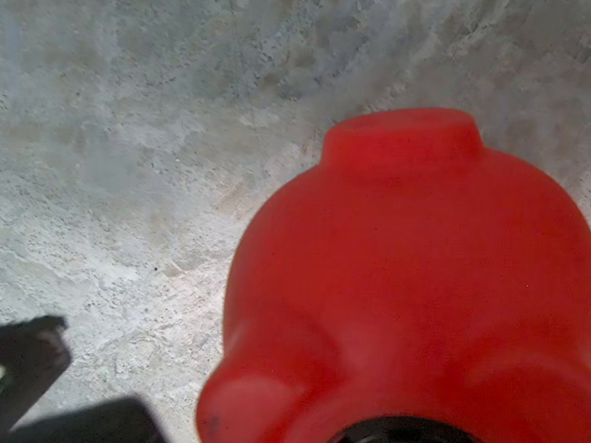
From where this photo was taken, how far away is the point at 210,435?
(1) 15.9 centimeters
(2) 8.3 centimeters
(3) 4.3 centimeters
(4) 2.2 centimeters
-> (2)
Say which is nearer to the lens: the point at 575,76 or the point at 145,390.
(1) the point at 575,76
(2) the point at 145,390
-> (1)
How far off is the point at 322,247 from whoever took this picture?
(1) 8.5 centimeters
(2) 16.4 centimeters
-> (1)
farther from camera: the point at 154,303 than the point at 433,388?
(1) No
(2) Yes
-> (2)
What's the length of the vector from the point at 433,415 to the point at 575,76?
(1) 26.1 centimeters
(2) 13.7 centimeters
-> (2)
